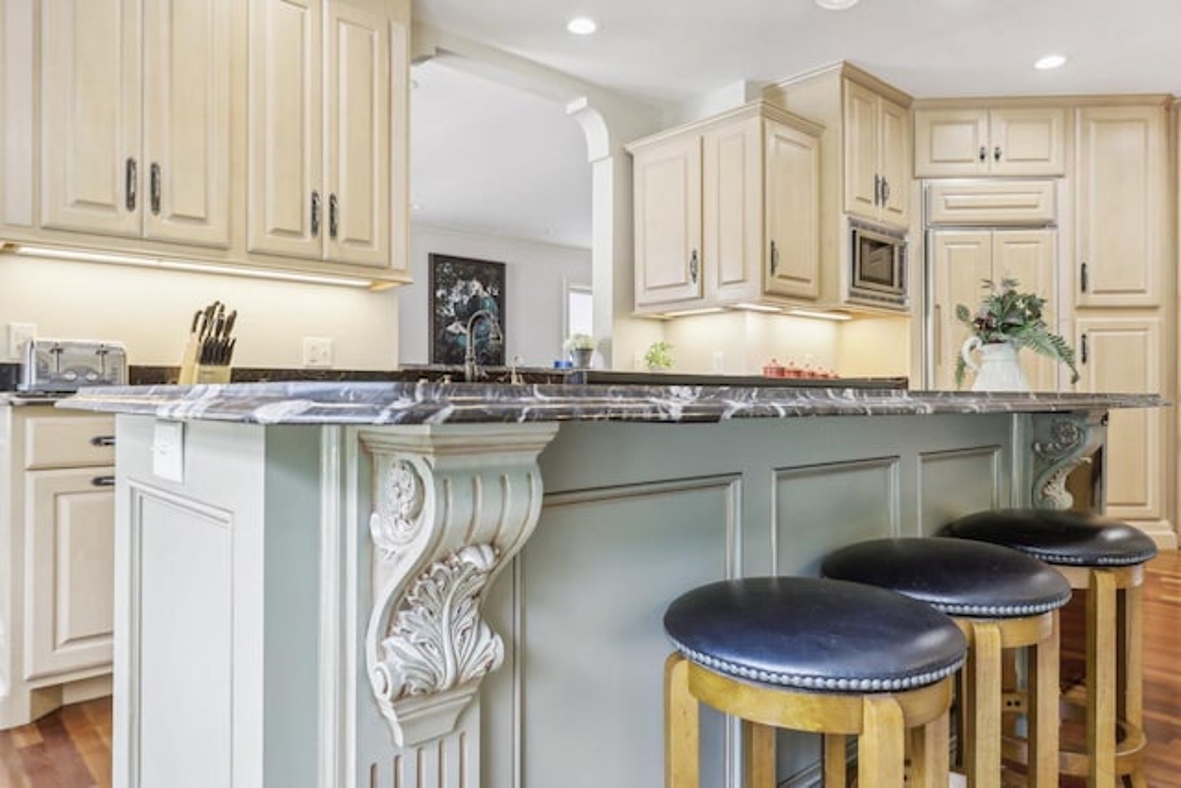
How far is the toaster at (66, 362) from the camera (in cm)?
225.2
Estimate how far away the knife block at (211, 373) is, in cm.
174.5
